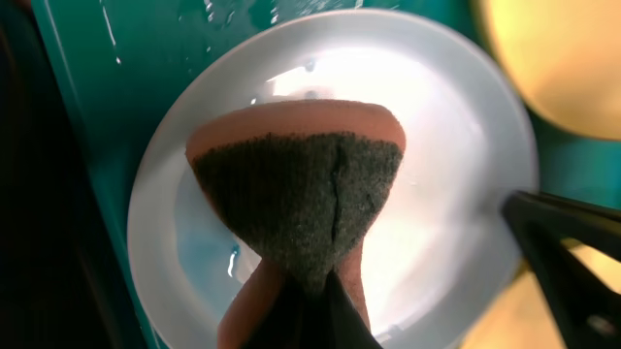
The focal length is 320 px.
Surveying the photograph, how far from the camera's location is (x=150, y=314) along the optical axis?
0.133 meters

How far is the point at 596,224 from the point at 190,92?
17.3 cm

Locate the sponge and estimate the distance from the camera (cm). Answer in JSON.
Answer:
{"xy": [297, 189], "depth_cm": 8.1}

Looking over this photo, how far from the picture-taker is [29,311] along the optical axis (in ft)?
0.440

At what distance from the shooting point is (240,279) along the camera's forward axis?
0.152 meters

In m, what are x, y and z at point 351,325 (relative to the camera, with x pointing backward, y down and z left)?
(-0.062, 0.030, -0.008)

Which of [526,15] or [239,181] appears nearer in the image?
[239,181]

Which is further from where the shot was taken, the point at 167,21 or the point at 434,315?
the point at 434,315

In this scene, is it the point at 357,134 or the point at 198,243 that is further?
the point at 198,243

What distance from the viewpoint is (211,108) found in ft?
0.417

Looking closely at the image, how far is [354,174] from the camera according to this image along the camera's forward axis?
84 mm

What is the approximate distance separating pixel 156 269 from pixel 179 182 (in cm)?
3.9

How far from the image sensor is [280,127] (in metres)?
0.082

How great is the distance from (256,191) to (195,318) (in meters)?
0.100

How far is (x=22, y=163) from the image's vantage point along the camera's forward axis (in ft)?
0.386

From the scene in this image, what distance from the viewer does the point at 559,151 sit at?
179 mm

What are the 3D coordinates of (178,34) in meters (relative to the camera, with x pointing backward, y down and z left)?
(-0.121, -0.055, 0.052)

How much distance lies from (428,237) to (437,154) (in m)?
0.046
